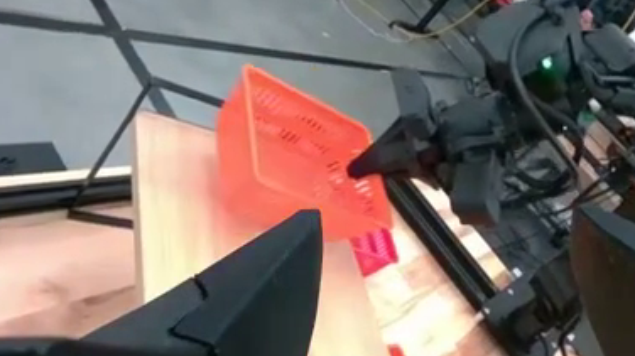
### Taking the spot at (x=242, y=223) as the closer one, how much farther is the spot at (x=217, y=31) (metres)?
2.432 m

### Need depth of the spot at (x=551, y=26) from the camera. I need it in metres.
0.388 m

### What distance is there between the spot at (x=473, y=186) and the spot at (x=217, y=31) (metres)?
2.649 m

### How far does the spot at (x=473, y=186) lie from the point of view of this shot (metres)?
0.437 m

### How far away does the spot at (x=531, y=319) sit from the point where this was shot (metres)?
0.810 m

